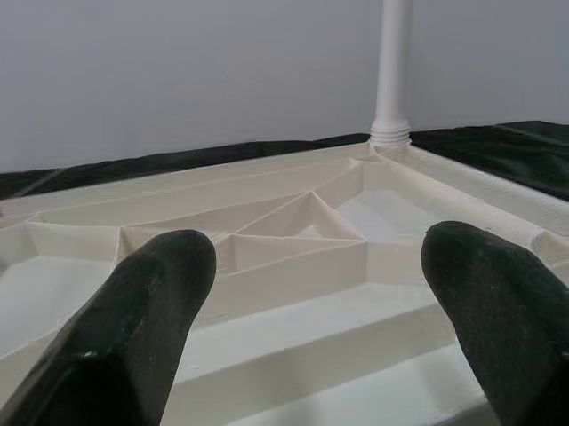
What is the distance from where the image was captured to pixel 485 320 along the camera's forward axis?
2.89 inches

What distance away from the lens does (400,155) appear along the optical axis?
43.0cm

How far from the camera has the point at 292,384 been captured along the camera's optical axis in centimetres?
16.2

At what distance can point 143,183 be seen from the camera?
14.91 inches

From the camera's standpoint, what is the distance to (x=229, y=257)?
0.863ft

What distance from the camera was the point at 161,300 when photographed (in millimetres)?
69

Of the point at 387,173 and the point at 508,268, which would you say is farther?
the point at 387,173

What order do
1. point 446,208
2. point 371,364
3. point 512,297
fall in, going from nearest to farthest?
point 512,297 < point 371,364 < point 446,208

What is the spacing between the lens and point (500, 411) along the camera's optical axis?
7.1 cm

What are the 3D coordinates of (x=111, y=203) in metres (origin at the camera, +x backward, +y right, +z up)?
(-0.340, -0.171, 0.013)

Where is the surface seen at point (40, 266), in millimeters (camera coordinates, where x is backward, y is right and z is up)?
(-291, -206, -41)

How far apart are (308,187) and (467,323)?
1.003 ft

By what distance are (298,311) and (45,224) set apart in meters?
0.238

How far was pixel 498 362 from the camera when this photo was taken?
70mm

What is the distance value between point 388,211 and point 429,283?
0.836 feet

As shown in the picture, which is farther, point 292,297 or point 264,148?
point 264,148

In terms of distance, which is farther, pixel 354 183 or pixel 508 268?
pixel 354 183

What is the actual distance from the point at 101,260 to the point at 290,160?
0.224 metres

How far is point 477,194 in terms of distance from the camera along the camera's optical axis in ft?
1.088

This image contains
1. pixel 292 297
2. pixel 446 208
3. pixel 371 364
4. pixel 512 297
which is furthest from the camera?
pixel 446 208

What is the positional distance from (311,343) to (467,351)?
0.098 meters

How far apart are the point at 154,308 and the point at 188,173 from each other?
1.129ft

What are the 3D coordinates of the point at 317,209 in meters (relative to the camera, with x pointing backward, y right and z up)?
(-0.324, 0.025, 0.006)
